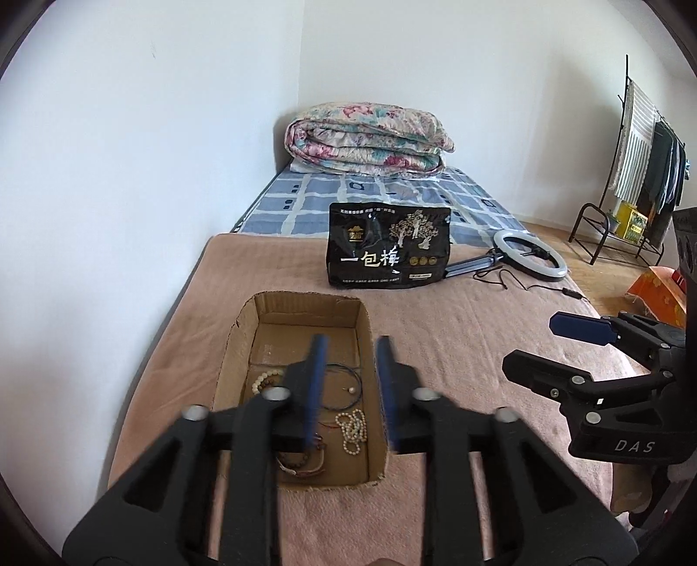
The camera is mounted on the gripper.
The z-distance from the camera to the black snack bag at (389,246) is 19.1 in.
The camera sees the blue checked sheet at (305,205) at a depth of 32.7 in.
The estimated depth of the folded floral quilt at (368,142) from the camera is 41.4 in.
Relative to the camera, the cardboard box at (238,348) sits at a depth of 12.6 in.
